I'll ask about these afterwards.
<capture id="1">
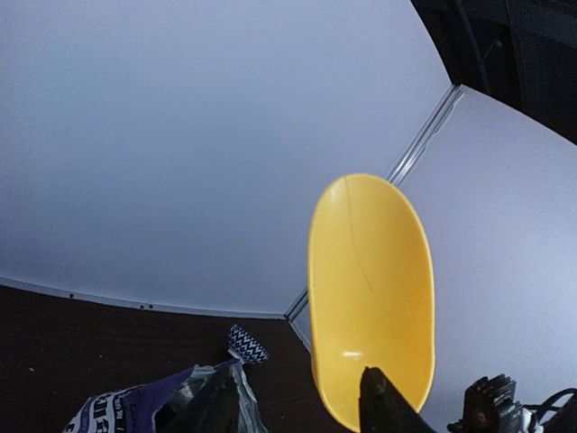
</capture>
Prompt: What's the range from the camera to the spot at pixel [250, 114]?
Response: Approximately 21.7 inches.

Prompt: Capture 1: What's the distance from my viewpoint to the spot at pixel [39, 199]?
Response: Approximately 15.6 inches.

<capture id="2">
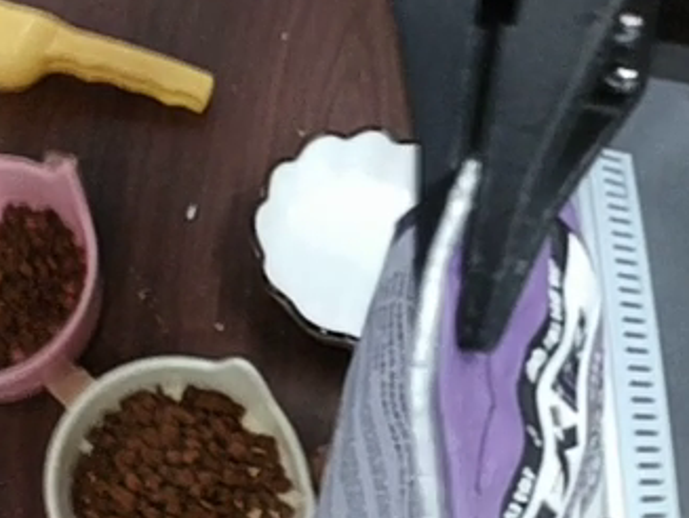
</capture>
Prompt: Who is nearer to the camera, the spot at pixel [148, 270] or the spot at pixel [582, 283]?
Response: The spot at pixel [582, 283].

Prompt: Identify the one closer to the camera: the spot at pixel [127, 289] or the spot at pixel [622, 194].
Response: The spot at pixel [127, 289].

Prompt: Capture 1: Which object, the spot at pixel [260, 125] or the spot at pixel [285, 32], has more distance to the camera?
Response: The spot at pixel [260, 125].

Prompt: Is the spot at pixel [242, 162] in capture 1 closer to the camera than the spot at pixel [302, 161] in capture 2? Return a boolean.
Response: False

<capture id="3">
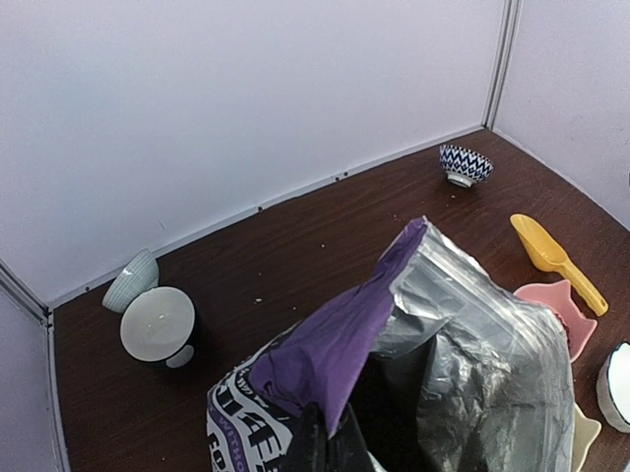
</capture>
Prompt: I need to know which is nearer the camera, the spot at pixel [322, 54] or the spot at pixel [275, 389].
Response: The spot at pixel [275, 389].

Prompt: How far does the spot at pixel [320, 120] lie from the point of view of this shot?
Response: Approximately 22.8 inches.

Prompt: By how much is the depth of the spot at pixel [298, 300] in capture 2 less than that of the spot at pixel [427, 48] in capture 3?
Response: 8.1 inches.

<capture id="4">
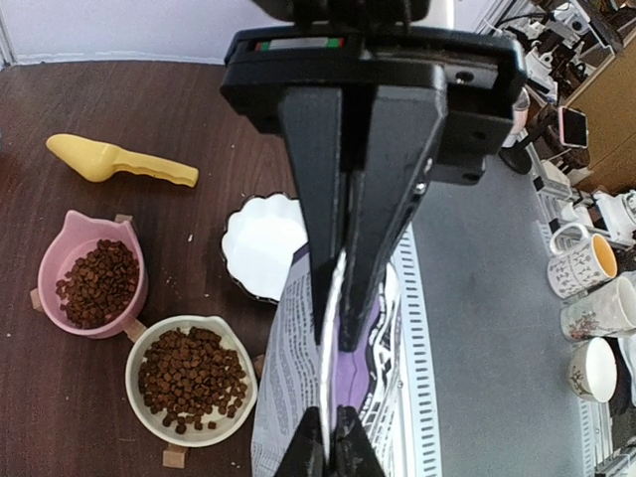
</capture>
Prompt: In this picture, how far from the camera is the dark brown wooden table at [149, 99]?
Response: Approximately 18.3 inches.

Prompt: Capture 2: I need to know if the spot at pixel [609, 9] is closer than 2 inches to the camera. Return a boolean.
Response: False

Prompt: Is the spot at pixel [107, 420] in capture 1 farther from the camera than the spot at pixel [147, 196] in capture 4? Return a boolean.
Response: False

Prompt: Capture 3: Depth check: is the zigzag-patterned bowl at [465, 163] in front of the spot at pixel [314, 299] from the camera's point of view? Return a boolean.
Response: False

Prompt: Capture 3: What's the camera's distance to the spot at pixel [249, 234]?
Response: Approximately 22.1 inches.

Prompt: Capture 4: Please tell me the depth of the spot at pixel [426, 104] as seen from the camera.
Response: Approximately 3.2 inches.

